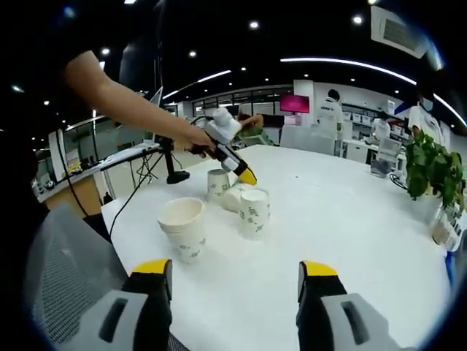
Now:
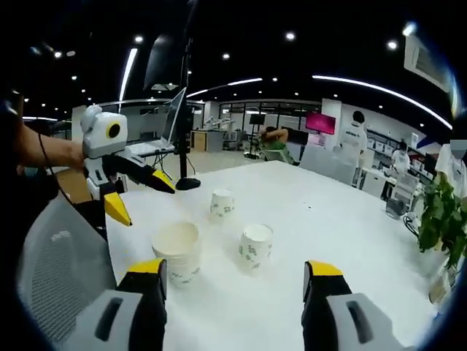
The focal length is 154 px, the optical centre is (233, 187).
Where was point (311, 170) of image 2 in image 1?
[293, 147]
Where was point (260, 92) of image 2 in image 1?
[230, 84]
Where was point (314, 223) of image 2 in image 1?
[305, 189]
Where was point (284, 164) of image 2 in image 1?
[266, 147]
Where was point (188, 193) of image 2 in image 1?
[180, 184]
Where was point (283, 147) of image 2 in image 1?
[261, 132]
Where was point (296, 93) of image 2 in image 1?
[266, 79]
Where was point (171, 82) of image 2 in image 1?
[142, 89]
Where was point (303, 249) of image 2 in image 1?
[300, 211]
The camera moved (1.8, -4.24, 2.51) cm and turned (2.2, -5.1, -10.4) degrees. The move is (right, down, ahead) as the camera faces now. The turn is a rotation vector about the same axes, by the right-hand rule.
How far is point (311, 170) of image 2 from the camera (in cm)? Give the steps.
In image 1: (293, 147)
Lens distortion: too large to triangulate
Estimated depth ≈ 105.7 cm
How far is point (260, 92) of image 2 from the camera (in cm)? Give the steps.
In image 1: (230, 84)
Lens distortion: too large to triangulate
Estimated depth ≈ 486.0 cm
